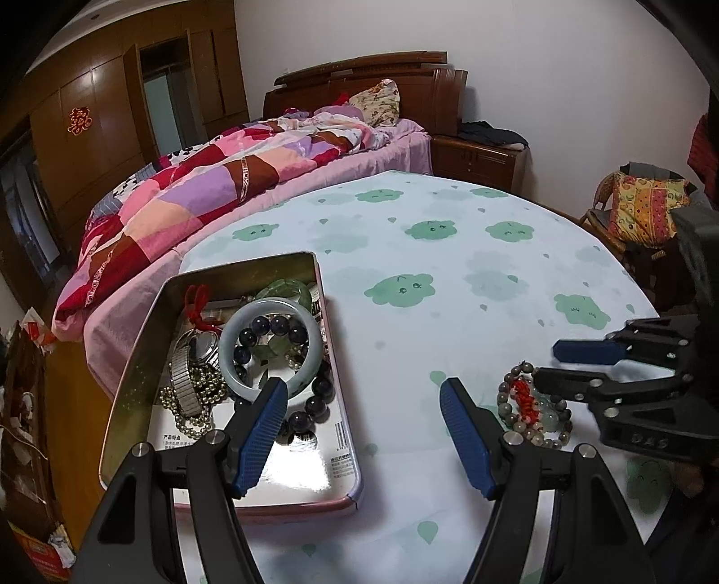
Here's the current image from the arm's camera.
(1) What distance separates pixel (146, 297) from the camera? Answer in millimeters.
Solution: around 603 mm
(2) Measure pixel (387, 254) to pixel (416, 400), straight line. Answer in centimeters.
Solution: around 17.2 cm
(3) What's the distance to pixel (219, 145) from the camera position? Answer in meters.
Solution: around 0.978 m
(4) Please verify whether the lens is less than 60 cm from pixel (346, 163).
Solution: no
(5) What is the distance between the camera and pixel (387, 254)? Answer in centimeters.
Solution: around 29.8 cm
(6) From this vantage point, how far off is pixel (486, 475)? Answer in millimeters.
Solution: around 63 mm
